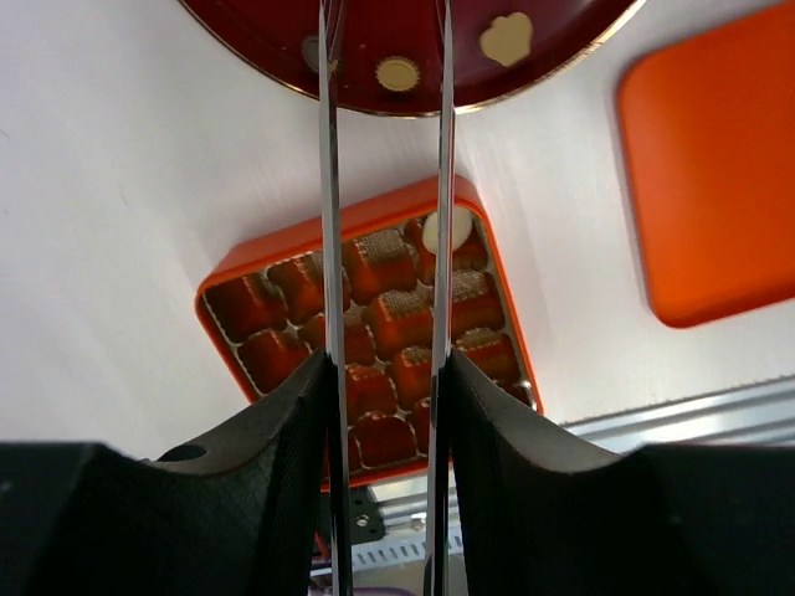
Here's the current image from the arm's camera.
Q: Determine whether the round red plate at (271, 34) or the orange box at (390, 210) is closer to the gripper's fingertip.
A: In the comparison of the round red plate and the orange box at (390, 210), the gripper's nearest is the orange box.
